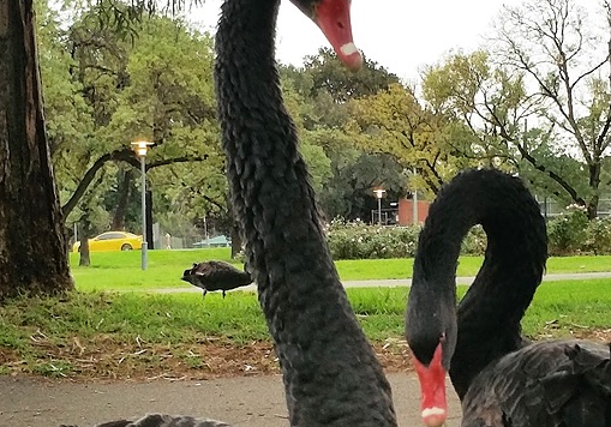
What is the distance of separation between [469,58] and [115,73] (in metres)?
12.7

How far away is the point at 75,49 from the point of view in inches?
1034

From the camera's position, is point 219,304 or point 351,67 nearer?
point 351,67

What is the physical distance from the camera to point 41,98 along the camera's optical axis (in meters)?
6.74

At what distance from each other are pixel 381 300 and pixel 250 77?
6.29 m

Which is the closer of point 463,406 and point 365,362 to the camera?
point 365,362

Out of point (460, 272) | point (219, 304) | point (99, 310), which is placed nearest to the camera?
point (99, 310)

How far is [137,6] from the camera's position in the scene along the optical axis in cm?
853

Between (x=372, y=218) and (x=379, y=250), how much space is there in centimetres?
1929

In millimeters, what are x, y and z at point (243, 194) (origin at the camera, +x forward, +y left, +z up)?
(1660, 118, 34)

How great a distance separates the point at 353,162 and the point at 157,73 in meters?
17.2

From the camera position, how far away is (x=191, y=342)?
6159mm

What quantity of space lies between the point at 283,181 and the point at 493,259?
151 cm

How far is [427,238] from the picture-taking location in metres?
2.66

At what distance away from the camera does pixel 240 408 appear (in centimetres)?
456

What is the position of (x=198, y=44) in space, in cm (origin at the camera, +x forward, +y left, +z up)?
(2253, 270, 427)

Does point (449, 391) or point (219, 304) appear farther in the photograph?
point (219, 304)

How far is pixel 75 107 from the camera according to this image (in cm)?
2365

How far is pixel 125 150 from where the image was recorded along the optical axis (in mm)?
23985

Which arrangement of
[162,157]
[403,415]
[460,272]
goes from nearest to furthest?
1. [403,415]
2. [460,272]
3. [162,157]

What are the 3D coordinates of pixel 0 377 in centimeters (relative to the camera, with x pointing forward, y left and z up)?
(521, 184, -99)

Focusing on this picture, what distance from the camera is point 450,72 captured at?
31.4 meters

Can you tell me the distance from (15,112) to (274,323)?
5.31 m
